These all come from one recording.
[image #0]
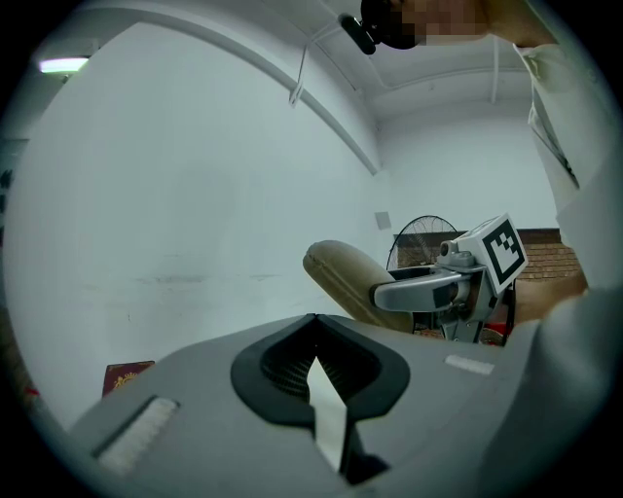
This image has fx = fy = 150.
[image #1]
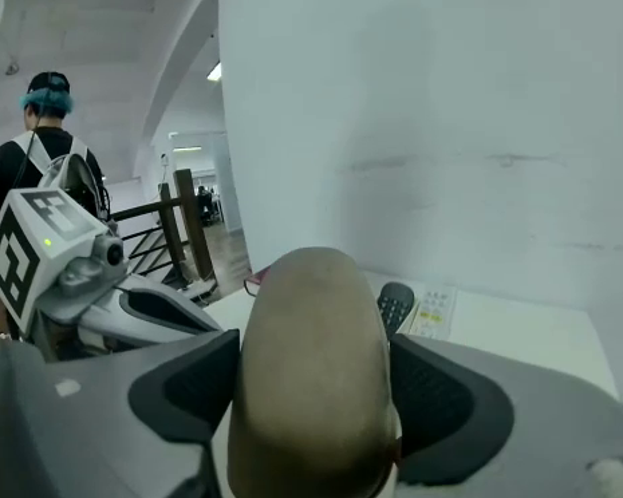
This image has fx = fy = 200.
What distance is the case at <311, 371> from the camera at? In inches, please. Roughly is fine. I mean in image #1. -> 3
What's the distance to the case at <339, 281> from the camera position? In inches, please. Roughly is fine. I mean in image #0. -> 6
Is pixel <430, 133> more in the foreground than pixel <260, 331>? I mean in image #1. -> No.
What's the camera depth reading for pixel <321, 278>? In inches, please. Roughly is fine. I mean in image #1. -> 4
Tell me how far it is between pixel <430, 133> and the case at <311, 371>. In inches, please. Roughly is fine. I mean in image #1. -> 18
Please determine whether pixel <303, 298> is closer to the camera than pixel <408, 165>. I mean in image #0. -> Yes.
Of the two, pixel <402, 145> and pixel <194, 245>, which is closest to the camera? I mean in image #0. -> pixel <194, 245>
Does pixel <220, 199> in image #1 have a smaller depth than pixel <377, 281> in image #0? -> No.
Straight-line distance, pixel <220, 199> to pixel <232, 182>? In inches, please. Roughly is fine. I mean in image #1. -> 18
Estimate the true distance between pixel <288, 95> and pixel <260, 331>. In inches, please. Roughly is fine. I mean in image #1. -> 26
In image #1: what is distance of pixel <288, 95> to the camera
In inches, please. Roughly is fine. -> 20
